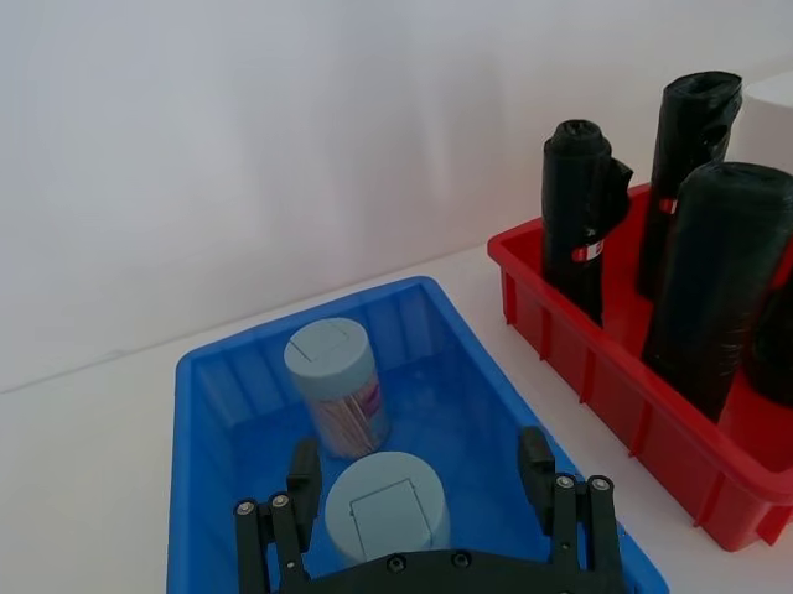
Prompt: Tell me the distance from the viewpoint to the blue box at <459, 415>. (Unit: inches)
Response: I'd say 12.4 inches.

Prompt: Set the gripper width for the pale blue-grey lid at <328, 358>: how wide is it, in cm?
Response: Something like 4.5 centimetres.

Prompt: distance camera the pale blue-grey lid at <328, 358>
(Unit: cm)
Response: Its depth is about 26.2 centimetres.

